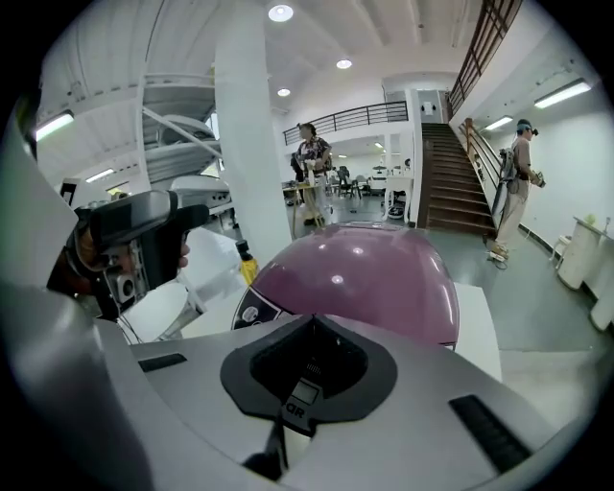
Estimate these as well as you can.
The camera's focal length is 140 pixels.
Find the depth of the spot at pixel (x=234, y=250).
[1] 1.16m
[2] 0.35m
[3] 0.19m
[4] 0.64m

[1]

how far between the spot at pixel (x=366, y=202) and the spot at pixel (x=222, y=242)
[1] 2.29m
[2] 1.39m
[3] 3.78m
[4] 0.85m

[3]

How far is the spot at pixel (x=359, y=142) from where the picture was taken?
[1] 3.54m
[2] 1.56m
[3] 5.34m
[4] 2.35m

[3]

What's the camera's distance to the spot at pixel (x=331, y=124)?
[1] 5.28m
[2] 24.05m
[3] 8.75m
[4] 14.51m

[1]

How much distance separates the camera from the spot at pixel (x=366, y=202)?
[1] 0.99m
[2] 3.97m
[3] 7.94m
[4] 1.99m

[2]

